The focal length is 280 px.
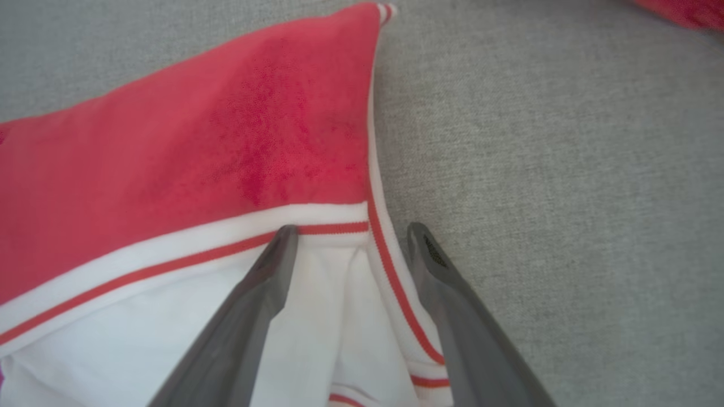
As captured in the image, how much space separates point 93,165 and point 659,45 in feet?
0.771

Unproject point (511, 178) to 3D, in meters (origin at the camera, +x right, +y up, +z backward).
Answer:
(0.055, 0.009, -0.101)

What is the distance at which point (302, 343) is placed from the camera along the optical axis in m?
0.102

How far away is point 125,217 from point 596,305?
0.185 metres

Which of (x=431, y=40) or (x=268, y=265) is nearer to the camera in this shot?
(x=268, y=265)

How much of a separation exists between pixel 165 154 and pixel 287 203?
5.1 centimetres

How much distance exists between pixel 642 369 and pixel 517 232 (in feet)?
0.229

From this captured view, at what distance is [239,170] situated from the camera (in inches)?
4.31

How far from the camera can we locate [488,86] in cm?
10.5

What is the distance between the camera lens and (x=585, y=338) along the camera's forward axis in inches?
3.85

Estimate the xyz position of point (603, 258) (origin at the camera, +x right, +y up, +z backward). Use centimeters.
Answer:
(8.7, -2.0, -9.7)

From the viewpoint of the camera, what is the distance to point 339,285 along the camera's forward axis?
10.2 cm

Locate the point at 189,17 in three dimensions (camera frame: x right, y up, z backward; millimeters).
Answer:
(-82, 89, -129)

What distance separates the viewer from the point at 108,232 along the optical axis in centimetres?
11.2

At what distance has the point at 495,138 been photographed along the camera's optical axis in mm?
103

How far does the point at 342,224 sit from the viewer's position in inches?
4.07

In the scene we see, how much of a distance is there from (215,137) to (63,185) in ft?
0.254

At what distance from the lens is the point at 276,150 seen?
10.8 centimetres

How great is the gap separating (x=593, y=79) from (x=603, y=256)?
66 mm

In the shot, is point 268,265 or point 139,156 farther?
point 139,156

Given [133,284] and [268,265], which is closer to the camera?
[268,265]
